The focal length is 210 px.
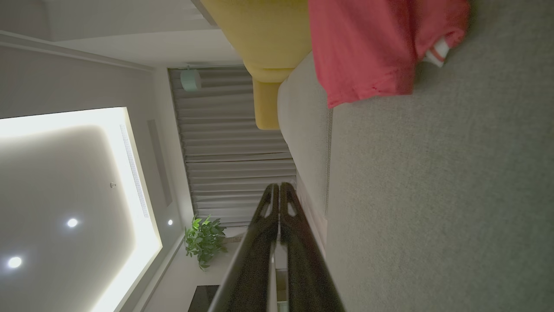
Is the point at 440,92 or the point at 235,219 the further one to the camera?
the point at 235,219

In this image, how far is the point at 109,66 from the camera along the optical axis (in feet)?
8.13

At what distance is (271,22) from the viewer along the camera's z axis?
21.52 inches

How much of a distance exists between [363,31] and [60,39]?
2.38 m

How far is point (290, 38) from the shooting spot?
2.281 feet

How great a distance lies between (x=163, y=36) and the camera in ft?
5.37

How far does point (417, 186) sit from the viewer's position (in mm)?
161

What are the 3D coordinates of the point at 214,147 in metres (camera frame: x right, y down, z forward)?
(-1.135, -0.461, 3.816)

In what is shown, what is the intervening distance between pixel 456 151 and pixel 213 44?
2.36 m

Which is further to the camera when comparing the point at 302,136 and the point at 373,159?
the point at 302,136

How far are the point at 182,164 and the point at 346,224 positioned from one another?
3921 millimetres

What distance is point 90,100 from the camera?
221.3cm

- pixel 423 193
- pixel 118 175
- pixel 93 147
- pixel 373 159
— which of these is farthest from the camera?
pixel 118 175

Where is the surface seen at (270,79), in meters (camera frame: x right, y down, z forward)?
(-0.067, -0.920, 2.090)

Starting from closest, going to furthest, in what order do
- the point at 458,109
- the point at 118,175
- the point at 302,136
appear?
the point at 458,109
the point at 302,136
the point at 118,175

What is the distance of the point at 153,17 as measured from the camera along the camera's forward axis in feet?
4.94

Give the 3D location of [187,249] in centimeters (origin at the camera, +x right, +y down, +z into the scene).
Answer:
(-144.5, 122.3, 339.6)

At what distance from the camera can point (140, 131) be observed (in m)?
3.09

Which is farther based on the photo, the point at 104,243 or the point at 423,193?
the point at 104,243

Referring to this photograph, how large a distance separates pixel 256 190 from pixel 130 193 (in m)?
2.03

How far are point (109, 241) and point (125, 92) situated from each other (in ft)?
6.17

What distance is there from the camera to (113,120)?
2.53 m

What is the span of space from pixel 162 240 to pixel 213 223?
0.90 meters
